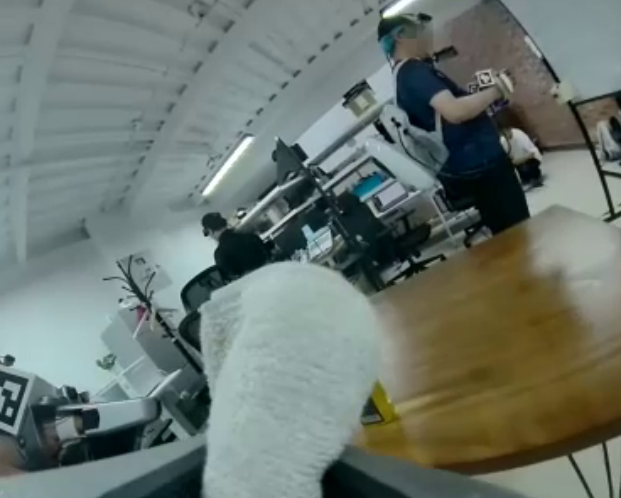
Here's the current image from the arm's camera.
Give the depth of the spot at pixel 71,324 relative to the camera. (Unit: feet) Roughly is fine. Just the number. 6
Which one's further back, the spot at pixel 139,272 or the spot at pixel 115,152? spot at pixel 139,272
Tell me the distance between the camera and the spot at pixel 70,360. (Unit: feet) Roughly is fine. Just the number. 5
distance camera the spot at pixel 80,196
(Unit: feet) Roughly is fine. Just the number. 7
